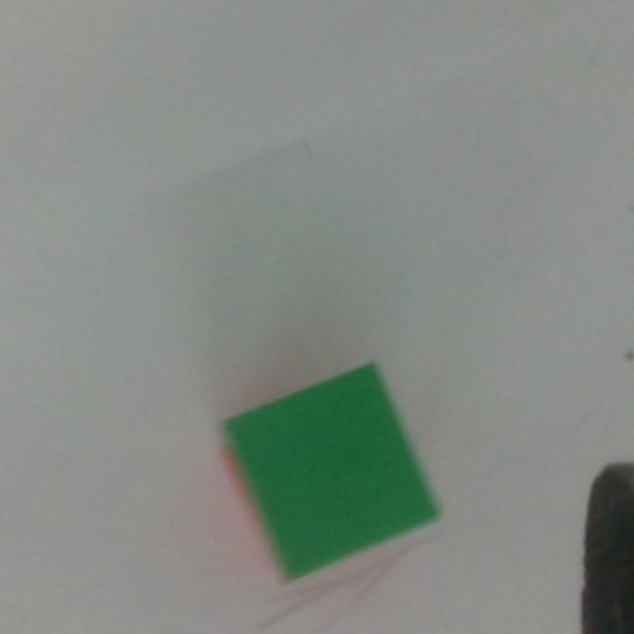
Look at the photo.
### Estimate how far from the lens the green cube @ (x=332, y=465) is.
About 0.29 metres.

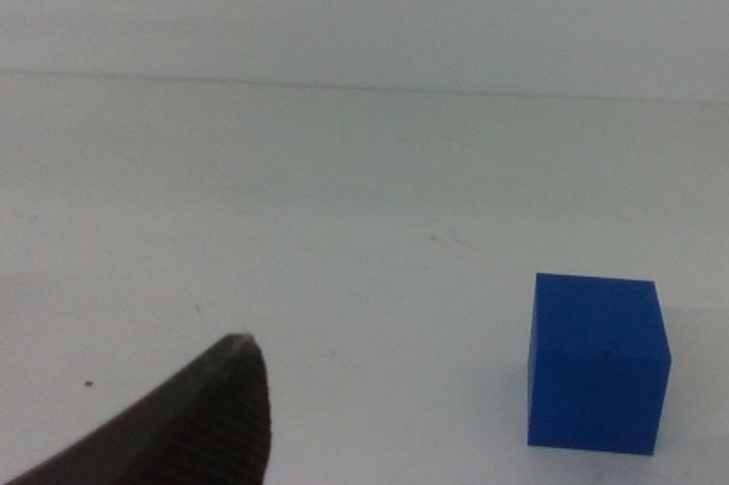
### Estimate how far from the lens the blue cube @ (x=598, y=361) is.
About 0.29 metres.

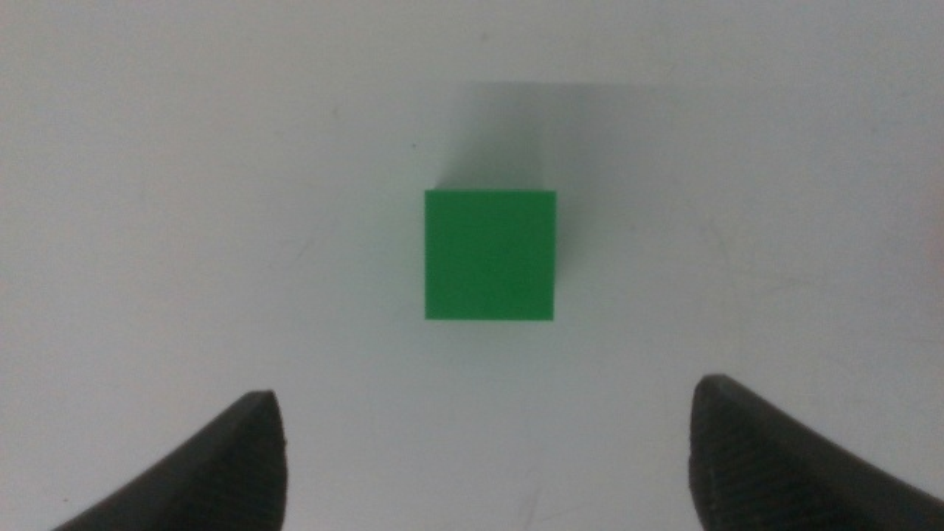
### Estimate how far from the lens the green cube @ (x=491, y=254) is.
About 0.24 metres.

